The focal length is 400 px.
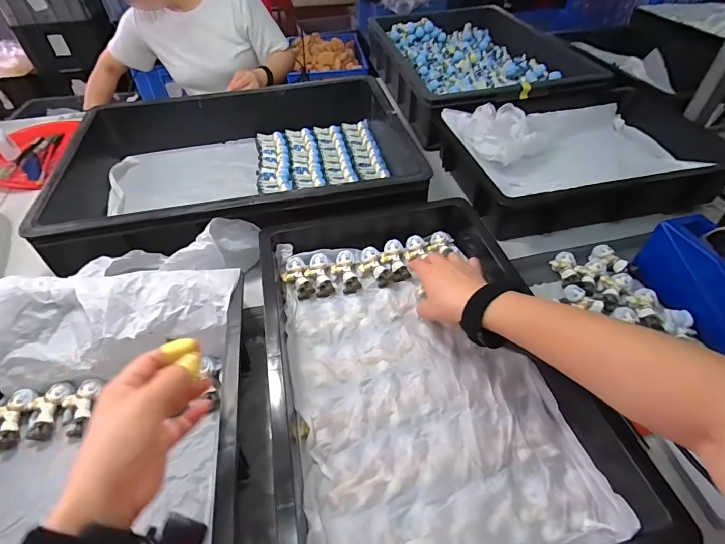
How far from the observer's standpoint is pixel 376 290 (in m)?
0.552

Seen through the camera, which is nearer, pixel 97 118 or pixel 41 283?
pixel 41 283

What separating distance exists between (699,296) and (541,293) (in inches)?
6.71

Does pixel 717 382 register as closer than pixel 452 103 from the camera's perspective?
Yes

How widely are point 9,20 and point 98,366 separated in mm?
2278

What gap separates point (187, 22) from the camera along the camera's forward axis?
1.024 m

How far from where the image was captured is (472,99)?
0.764m

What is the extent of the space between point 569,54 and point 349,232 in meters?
0.661

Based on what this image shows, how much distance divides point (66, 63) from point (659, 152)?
2.538m

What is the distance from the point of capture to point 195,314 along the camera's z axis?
1.488 ft

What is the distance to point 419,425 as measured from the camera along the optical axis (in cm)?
42.3

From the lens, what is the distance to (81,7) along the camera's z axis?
1767 millimetres

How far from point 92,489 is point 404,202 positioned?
19.46 inches

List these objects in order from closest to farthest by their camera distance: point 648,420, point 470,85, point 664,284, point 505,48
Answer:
1. point 648,420
2. point 664,284
3. point 470,85
4. point 505,48

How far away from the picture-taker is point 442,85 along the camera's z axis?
2.907ft

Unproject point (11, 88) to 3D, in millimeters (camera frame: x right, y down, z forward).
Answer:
(-1897, -990, 2051)

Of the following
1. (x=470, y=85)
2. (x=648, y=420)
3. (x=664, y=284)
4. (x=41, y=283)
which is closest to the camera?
(x=648, y=420)

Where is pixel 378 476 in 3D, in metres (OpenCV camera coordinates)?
(0.015, 0.195, 0.390)

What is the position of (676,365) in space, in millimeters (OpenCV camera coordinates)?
(214, 63, 282)

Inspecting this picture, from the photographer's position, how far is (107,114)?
2.370ft

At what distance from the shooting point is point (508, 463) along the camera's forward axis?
401mm

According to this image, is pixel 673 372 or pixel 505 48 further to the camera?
pixel 505 48

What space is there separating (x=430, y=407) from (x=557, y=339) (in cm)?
15.6
